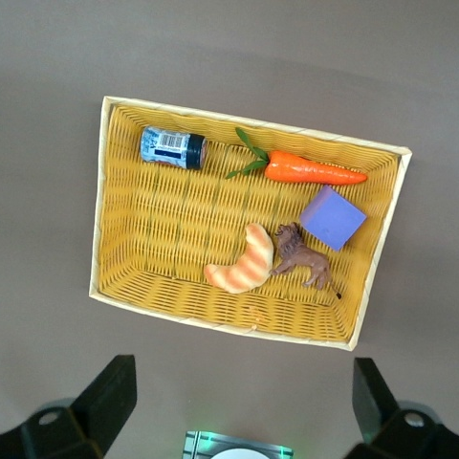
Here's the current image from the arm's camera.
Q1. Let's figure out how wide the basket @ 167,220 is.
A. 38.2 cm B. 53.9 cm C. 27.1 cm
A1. A. 38.2 cm

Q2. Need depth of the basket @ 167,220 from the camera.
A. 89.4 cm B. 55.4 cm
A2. B. 55.4 cm

